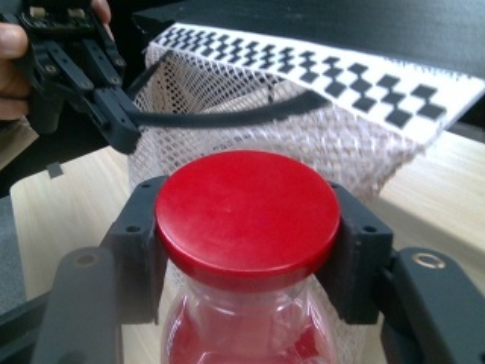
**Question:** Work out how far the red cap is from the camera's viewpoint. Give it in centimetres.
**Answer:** 7.8 centimeters

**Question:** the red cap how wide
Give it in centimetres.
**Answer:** 4.2 centimeters

